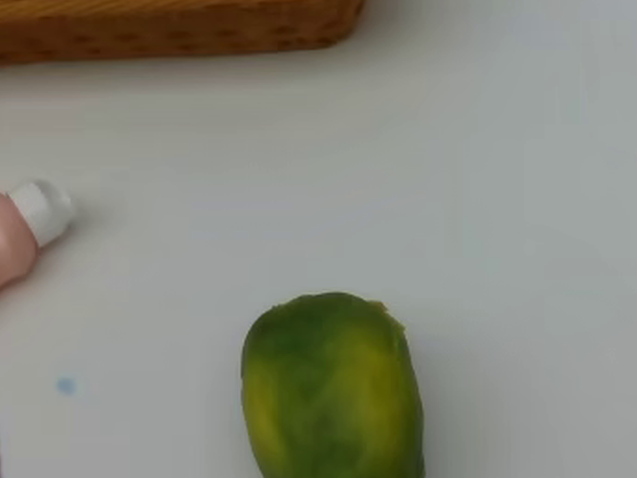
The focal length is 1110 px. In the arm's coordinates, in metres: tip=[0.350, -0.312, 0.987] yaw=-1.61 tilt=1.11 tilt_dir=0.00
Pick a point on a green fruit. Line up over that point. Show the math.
Green fruit: at (336, 412)
Where the gripper would land: below the picture
Offset right in the picture ≈ -0.010 m
Offset up in the picture ≈ 0.108 m
Picture right, in the arm's axes = (cos(yaw), sin(yaw)) = (cos(-1.61), sin(-1.61)) = (-0.039, -0.999)
Picture up, in the arm's axes = (-sin(yaw), cos(yaw)) = (0.999, -0.039)
Move = offset right × picture right + offset up × picture up = -0.010 × (-0.039, -0.999) + 0.108 × (0.999, -0.039) = (0.108, 0.006) m
Goal = tip + move = (0.350, -0.312) + (0.108, 0.006) = (0.458, -0.306) m
Length of the move = √(0.108² + 0.006²) = 0.108 m
Lined up to begin with (within 0.02 m)? 0.108 ≥ 0.02, so no
